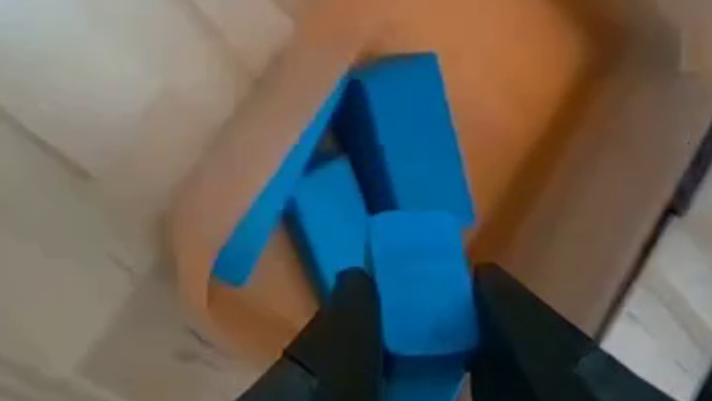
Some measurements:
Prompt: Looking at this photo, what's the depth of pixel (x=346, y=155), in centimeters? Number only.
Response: 22.1

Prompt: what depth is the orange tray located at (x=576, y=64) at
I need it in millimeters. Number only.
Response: 285

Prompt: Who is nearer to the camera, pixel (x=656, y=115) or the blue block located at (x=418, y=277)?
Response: blue block located at (x=418, y=277)

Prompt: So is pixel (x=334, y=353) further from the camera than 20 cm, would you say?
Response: no

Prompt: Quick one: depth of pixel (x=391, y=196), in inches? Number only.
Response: 8.3

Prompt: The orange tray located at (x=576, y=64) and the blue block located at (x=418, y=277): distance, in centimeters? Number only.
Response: 22.0

